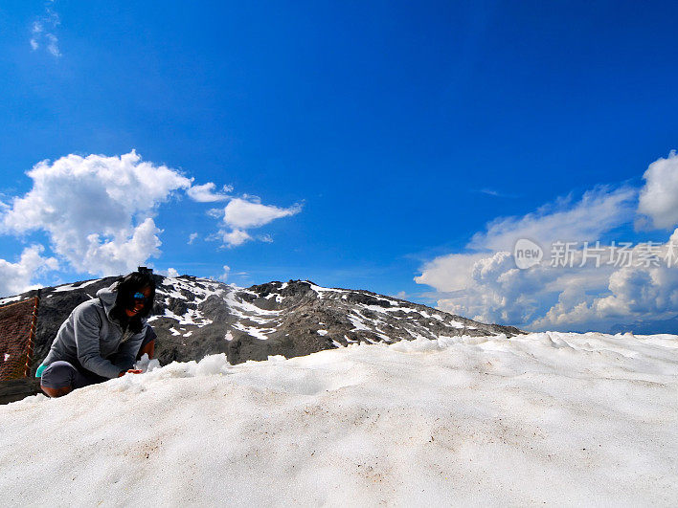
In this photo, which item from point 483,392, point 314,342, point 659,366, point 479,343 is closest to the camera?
point 483,392

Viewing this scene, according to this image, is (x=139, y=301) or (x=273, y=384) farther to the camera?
(x=139, y=301)

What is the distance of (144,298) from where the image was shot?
5.47 meters

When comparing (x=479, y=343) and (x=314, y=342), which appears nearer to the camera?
(x=479, y=343)

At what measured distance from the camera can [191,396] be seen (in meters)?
3.43

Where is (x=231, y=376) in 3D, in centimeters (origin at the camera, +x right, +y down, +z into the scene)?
(-116, 133, 398)

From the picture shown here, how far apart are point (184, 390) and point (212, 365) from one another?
2.37 ft

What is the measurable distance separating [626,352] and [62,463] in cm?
748

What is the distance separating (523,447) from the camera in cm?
262

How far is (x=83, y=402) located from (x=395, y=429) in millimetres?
2977

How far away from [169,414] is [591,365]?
5156 mm

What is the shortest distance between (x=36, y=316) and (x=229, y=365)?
328 inches

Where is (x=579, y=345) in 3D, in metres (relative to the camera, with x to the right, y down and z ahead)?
(4.35, 1.66, 6.53)

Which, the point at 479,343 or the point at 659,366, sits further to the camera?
the point at 479,343

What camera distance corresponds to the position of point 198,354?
254ft

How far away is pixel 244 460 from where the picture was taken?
8.42ft

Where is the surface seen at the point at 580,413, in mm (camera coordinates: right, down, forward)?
(2083, 1377, 3114)

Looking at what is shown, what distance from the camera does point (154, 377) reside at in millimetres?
3902

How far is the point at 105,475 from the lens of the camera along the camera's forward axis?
2.46 metres

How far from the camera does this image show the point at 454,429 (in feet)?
9.43

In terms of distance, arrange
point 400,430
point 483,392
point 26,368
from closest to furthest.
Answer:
point 400,430, point 483,392, point 26,368

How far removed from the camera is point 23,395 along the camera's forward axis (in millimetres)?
6799

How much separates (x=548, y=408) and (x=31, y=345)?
1138cm
